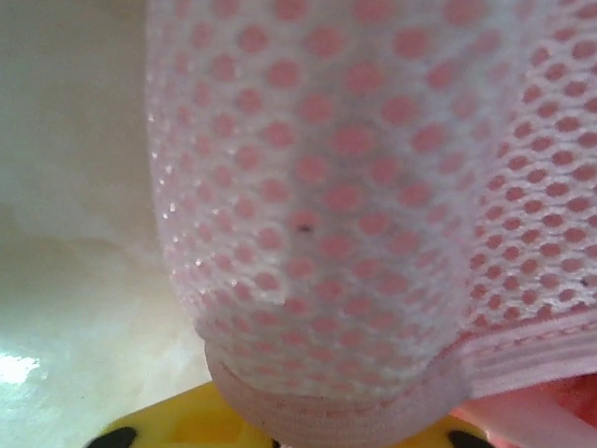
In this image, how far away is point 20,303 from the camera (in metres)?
0.082

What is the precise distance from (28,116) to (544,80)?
0.079 meters

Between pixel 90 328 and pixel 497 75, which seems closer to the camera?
pixel 497 75

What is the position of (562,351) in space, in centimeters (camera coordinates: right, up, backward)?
(3.9, -1.9, -6.2)

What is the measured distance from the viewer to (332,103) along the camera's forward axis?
0.044m

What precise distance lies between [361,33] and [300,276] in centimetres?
2.7

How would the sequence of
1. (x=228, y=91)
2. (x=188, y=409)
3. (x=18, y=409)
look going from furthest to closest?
(x=18, y=409), (x=188, y=409), (x=228, y=91)

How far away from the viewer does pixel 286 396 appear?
0.197ft

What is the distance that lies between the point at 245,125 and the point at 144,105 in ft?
0.160

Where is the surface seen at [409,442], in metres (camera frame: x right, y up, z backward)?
(0.016, -0.032, -0.062)

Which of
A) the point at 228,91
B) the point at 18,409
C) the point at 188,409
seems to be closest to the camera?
the point at 228,91

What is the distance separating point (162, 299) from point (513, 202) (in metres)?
0.085

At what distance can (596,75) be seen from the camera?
0.052m

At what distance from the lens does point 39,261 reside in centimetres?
8.2

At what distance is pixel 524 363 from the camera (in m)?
0.062

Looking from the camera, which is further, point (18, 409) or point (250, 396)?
point (18, 409)

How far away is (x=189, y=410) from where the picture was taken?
0.070m

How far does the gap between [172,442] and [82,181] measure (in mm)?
52

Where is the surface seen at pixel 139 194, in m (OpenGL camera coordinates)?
(-0.035, 0.006, -0.093)

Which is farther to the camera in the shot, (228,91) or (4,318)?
(4,318)

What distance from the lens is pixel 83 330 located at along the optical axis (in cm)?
9.5

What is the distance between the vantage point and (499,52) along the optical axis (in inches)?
1.77

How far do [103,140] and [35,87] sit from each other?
0.015m
